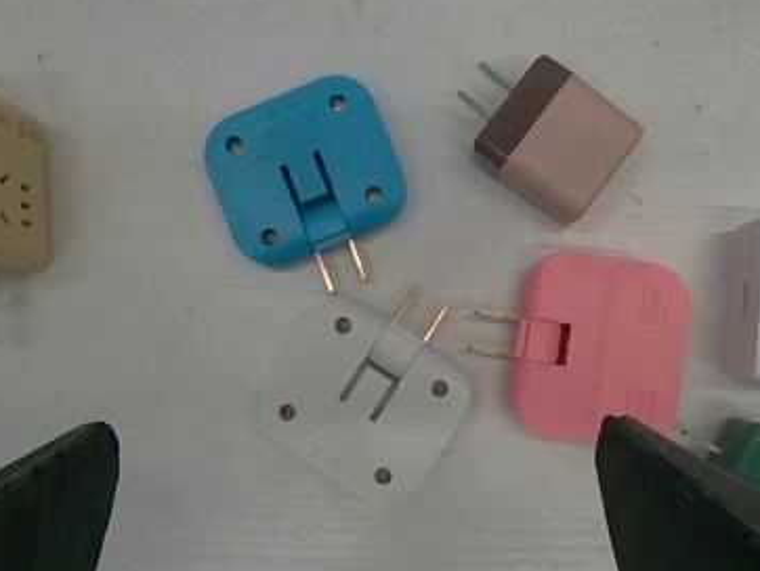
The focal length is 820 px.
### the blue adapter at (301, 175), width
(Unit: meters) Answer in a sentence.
For the blue adapter at (301, 175), the width is 0.066 m.

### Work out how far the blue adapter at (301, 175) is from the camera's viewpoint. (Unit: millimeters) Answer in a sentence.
The depth of the blue adapter at (301, 175) is 287 mm.

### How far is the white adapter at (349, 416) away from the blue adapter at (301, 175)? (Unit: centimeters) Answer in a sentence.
Taking depth into account, the white adapter at (349, 416) and the blue adapter at (301, 175) are 8.6 cm apart.

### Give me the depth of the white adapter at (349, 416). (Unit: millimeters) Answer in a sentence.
Along the camera's viewing axis, the white adapter at (349, 416) is 282 mm out.

